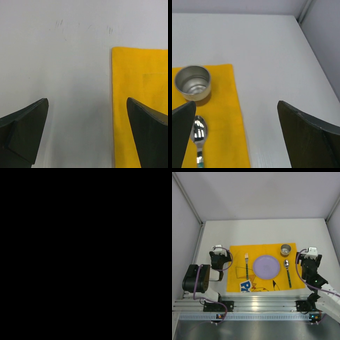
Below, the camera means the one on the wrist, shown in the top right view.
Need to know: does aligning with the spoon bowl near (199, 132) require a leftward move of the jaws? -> Yes.
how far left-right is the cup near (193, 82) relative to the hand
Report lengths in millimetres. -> 117 to the left
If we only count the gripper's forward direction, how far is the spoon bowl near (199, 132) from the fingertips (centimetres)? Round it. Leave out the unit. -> 3
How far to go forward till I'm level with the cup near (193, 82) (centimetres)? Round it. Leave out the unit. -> 15
